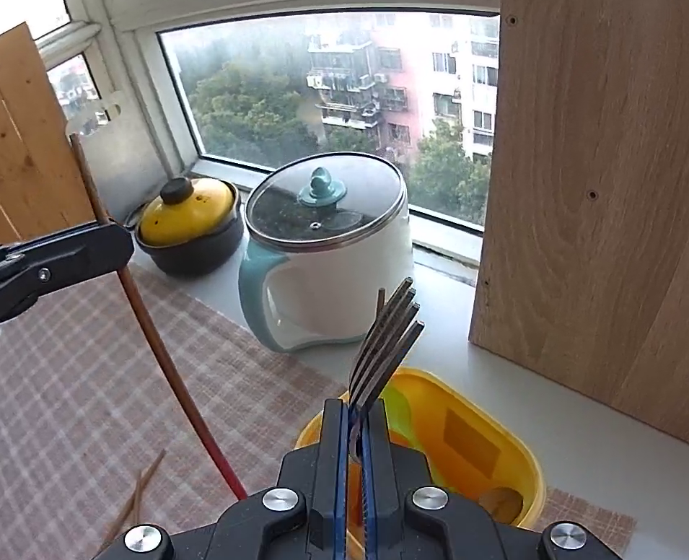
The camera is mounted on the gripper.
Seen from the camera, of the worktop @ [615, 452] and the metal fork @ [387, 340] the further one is the worktop.
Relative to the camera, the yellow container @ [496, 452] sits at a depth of 265mm.
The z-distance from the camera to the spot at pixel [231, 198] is 618mm.
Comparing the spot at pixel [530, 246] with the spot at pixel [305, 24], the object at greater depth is the spot at pixel [305, 24].
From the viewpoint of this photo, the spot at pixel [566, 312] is 366mm away.
